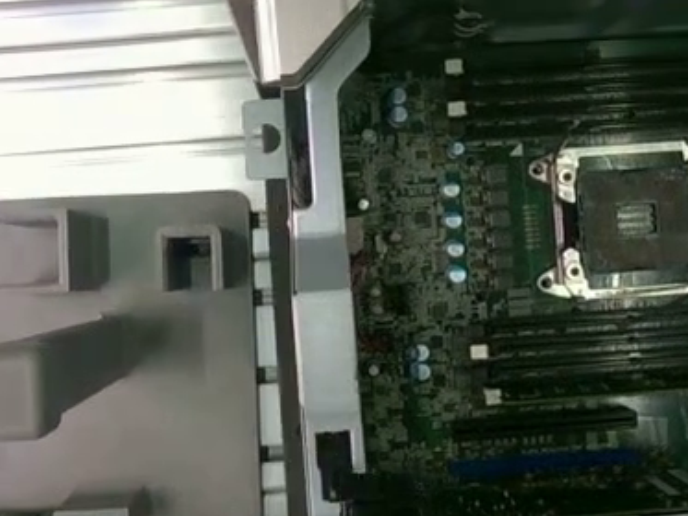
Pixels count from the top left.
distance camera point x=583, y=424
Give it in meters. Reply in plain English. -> Point x=583, y=424 sits 0.357 meters from the camera.
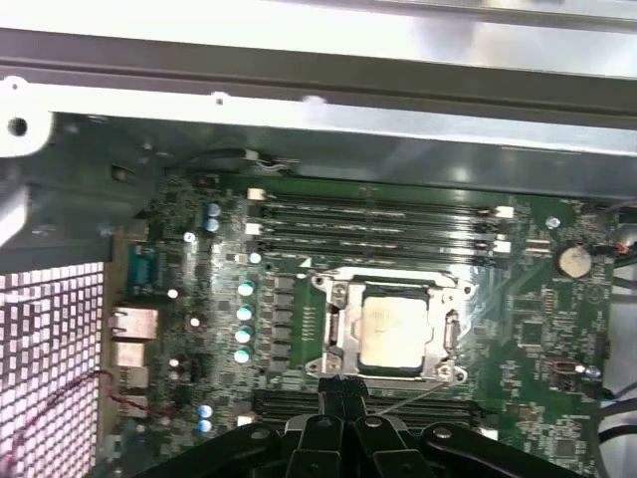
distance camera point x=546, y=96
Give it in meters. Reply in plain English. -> Point x=546, y=96 sits 0.099 meters from the camera.
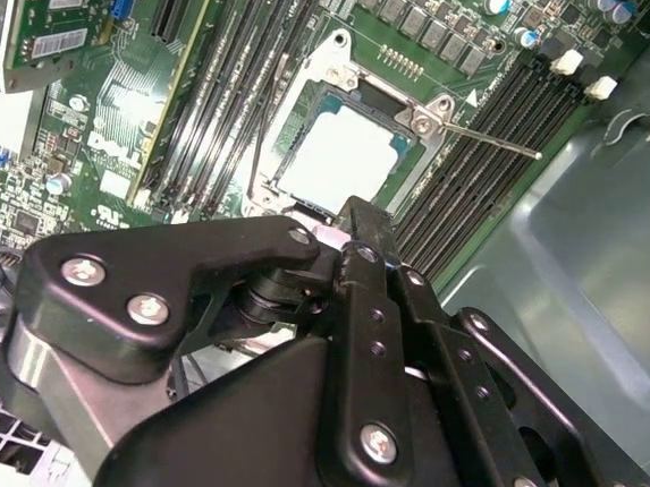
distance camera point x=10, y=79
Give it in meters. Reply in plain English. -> Point x=10, y=79 sits 0.145 meters from the camera.
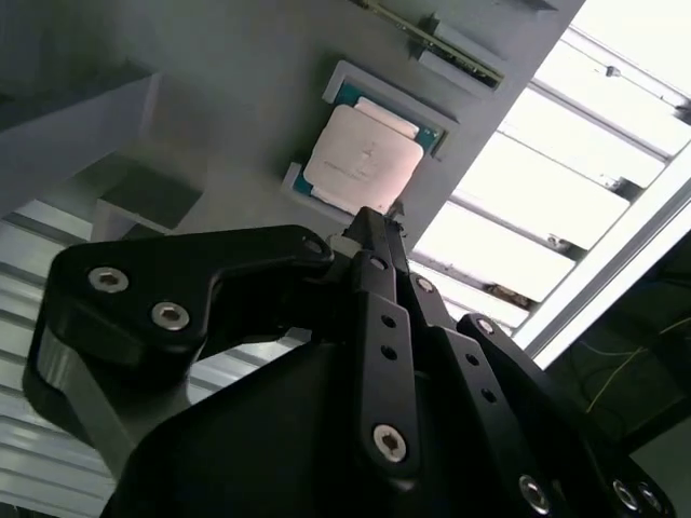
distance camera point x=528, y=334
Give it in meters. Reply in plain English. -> Point x=528, y=334 sits 0.259 meters from the camera.
